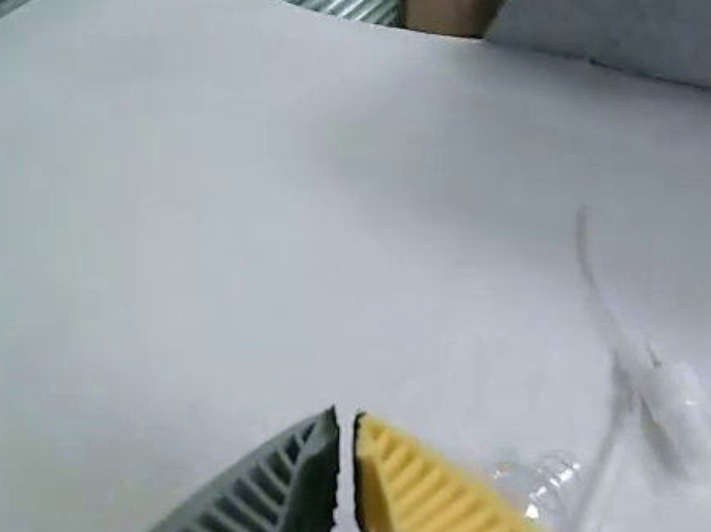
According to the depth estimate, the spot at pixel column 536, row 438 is 289 mm from the camera.
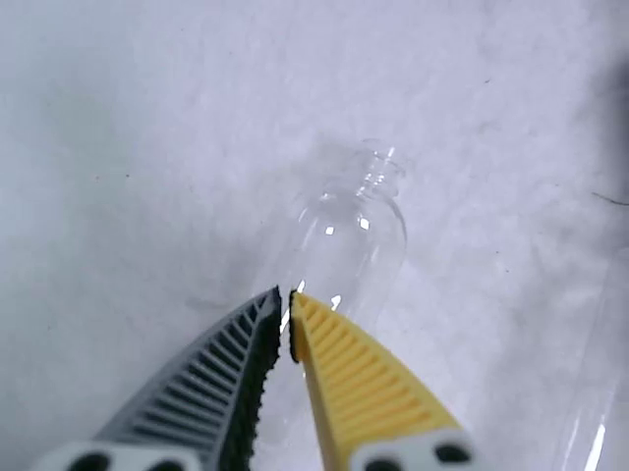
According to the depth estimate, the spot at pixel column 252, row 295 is 170 mm from the camera.
